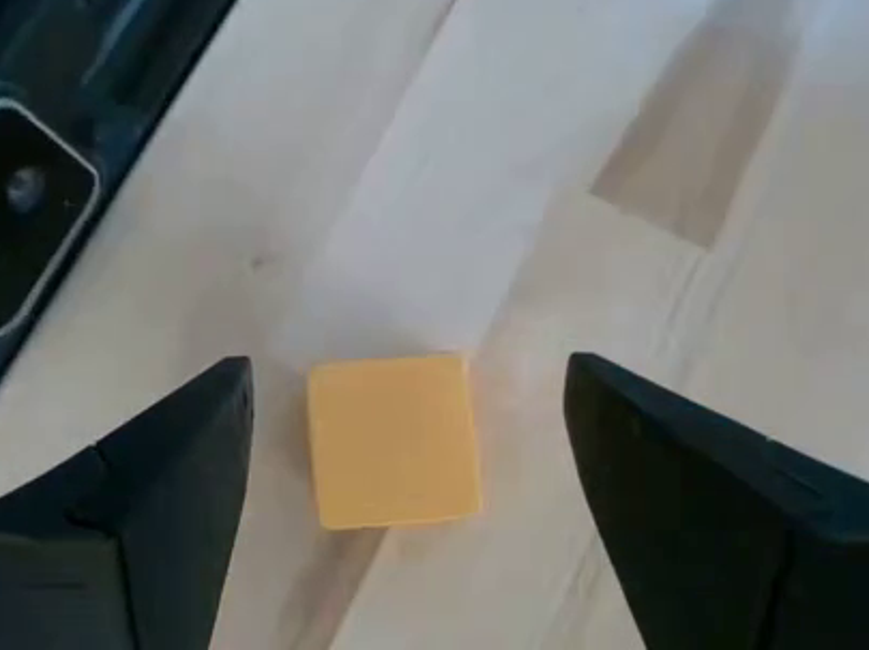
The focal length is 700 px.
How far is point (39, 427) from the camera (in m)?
0.162
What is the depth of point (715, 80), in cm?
17.2
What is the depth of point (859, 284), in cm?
15.9
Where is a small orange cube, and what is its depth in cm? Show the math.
Pixel: (393, 440)
Edge pixels: (388, 359), (399, 526)
Size in pixels = sqrt((399 - 388)^2 + (526 - 359)^2) = 167 px
Physical size: about 3.0 cm
Depth = focal length * physical size / size in pixels = 700 * 3.0 / 167 = 12.6 cm
